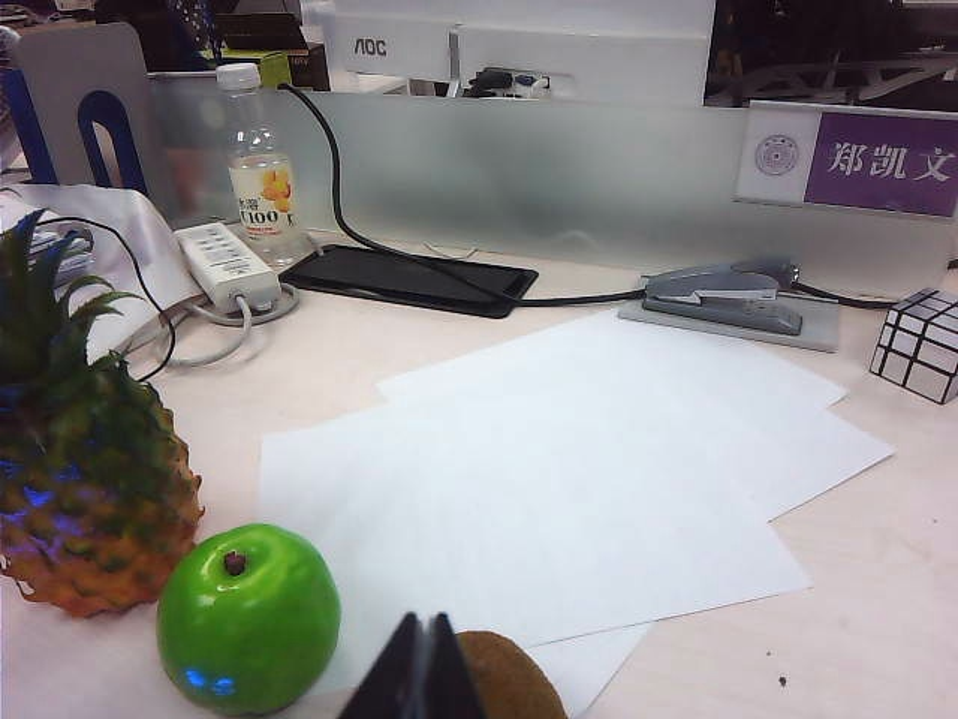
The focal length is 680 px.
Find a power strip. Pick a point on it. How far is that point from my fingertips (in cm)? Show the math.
Where the fingertips would meet: pixel (424, 622), depth ≈ 9.6 cm
Power strip: pixel (226, 265), depth ≈ 64.4 cm
Forward = object depth − fingertip depth = 64.4 − 9.6 = 54.8 cm
Right of the fingertips ≈ -23.7 cm
Down from the fingertips ≈ -12.3 cm
Distance = √(forward² + right² + down²) = √(54.8² + (-23.7)² + (-12.3)²) = 61.0 cm
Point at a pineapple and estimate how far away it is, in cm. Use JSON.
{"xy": [83, 480], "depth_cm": 31.1}
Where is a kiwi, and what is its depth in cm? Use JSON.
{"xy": [517, 679], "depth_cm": 27.2}
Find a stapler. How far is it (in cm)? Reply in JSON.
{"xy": [726, 294], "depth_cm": 59.2}
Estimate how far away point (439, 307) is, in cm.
65.1
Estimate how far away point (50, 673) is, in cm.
33.2
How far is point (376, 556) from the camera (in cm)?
38.8
